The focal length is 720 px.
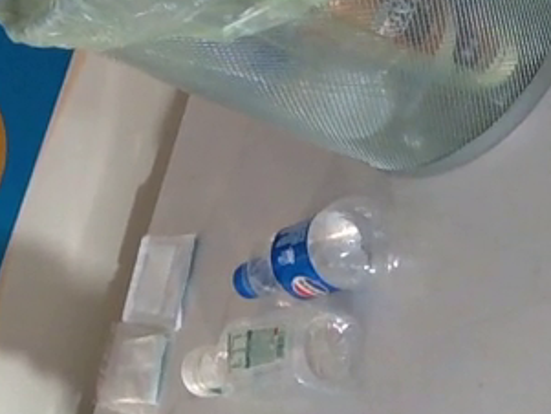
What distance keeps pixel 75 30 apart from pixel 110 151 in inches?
20.55

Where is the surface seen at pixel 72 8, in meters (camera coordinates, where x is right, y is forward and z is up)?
(-0.091, 0.321, 0.089)

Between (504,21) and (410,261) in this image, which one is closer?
(504,21)

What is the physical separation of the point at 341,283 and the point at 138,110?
1.525 feet

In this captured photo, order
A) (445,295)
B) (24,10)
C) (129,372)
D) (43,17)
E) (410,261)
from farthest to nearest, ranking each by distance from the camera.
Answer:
(129,372), (410,261), (445,295), (24,10), (43,17)

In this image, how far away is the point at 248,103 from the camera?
1.409 feet

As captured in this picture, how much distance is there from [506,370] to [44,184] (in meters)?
0.564

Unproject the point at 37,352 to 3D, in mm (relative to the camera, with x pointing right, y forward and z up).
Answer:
(-267, 802, -163)

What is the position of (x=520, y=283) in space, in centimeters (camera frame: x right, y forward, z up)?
(14.4, 42.3, -4.4)

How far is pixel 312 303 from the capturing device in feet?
1.808

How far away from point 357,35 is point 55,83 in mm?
518

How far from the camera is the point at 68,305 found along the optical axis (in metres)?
0.823

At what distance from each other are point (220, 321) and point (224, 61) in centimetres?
32.6

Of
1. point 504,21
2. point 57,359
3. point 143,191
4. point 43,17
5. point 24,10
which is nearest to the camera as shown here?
point 43,17

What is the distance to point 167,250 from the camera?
2.468ft

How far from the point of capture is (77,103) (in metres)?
0.821

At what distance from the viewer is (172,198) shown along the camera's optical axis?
31.28 inches

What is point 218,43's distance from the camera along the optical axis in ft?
1.163

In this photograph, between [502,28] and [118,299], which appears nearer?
[502,28]

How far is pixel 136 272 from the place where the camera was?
78.3cm

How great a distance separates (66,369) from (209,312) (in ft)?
0.839

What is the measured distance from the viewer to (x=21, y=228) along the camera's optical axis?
0.785 meters

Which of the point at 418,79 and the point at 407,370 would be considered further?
the point at 407,370
